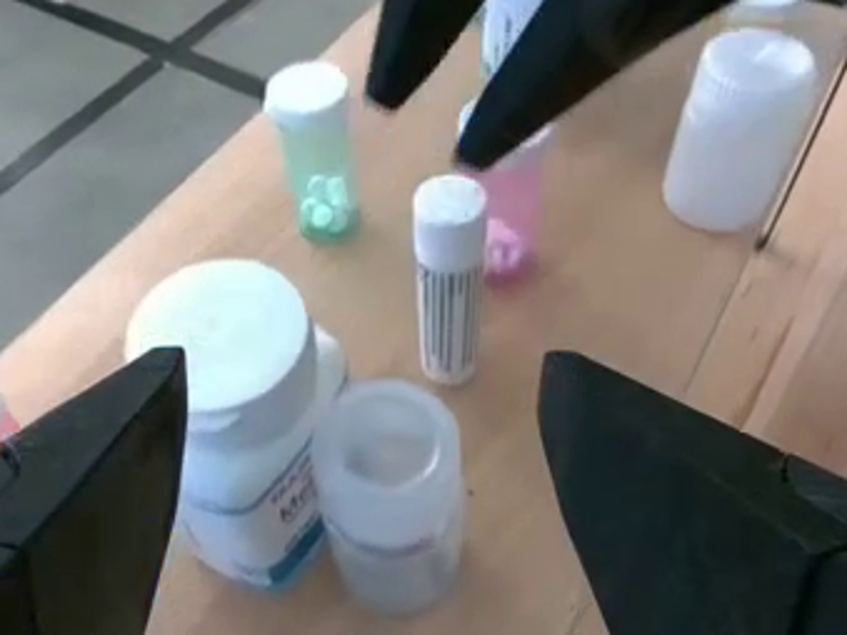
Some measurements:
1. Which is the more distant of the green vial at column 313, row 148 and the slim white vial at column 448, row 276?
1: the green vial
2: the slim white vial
1
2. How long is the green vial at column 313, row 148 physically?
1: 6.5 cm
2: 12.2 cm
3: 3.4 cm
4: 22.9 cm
1
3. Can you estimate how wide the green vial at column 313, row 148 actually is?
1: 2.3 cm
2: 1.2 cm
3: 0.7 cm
1
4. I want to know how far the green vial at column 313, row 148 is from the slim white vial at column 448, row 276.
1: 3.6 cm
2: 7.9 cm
2
